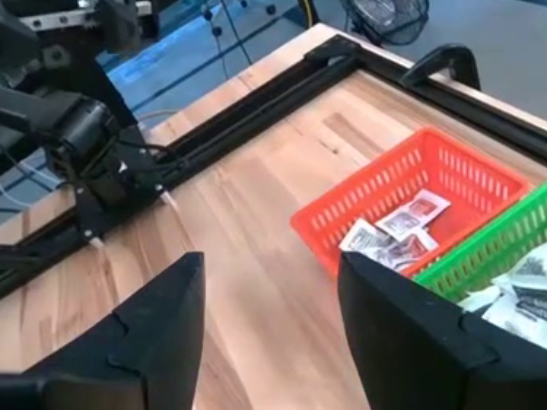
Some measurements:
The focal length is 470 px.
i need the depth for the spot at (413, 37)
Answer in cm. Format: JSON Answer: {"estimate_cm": 217.7}
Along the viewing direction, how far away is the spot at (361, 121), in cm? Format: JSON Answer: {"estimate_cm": 56.3}
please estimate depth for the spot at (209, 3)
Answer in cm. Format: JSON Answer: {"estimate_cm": 339.7}
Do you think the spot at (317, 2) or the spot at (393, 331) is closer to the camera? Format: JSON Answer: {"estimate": "spot at (393, 331)"}
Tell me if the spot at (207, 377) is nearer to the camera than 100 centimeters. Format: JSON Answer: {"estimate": true}
